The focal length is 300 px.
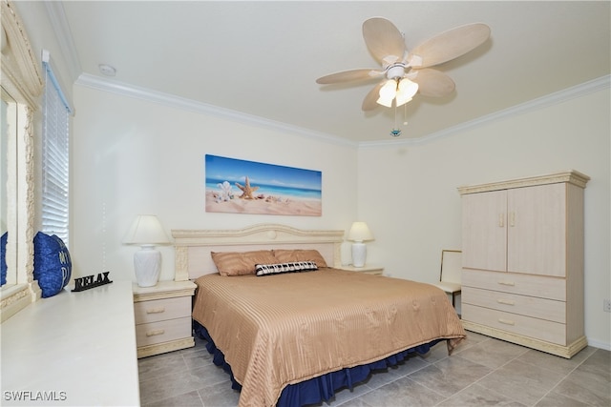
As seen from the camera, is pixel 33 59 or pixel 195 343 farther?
pixel 195 343

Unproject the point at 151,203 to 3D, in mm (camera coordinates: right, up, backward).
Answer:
(-1607, 0, -3133)

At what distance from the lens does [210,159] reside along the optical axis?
350cm

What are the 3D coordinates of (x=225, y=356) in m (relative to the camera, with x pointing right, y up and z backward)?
(-0.52, -1.00, -1.96)

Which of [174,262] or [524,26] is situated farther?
[174,262]

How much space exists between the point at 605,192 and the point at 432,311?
2141 millimetres

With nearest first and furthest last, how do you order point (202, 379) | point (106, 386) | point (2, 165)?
point (106, 386), point (2, 165), point (202, 379)

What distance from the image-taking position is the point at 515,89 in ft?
9.87

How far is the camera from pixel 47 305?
58.0 inches

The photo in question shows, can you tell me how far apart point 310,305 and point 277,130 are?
268cm

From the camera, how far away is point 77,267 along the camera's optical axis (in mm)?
2758

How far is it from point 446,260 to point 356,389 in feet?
8.23

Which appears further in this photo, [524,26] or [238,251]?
[238,251]

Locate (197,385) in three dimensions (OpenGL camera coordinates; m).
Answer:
(-0.78, -1.32, -2.17)

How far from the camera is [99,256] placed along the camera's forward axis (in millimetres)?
2867

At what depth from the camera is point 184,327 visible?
2781mm

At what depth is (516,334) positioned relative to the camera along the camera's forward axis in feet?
9.77

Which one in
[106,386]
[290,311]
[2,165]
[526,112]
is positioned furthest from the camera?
[526,112]

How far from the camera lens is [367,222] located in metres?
4.78

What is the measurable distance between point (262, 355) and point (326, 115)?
2896 millimetres

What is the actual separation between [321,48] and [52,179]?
2.18 meters

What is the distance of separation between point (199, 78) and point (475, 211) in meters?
3.25

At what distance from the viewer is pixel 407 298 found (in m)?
2.27
